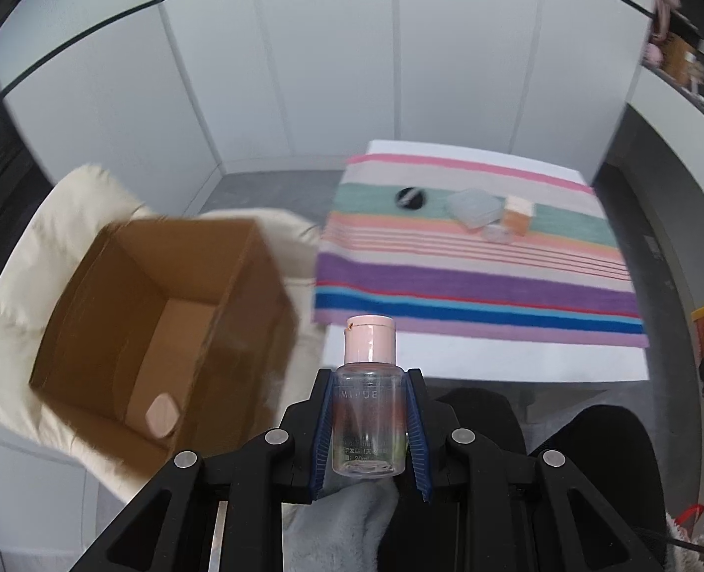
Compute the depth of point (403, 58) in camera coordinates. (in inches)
32.7 inches
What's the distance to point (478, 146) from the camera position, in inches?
42.0 inches
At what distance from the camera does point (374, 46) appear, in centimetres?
81.3 centimetres
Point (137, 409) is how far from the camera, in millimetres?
402 millimetres
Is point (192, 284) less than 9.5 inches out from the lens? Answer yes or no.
No
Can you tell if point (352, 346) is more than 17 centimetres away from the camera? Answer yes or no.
No
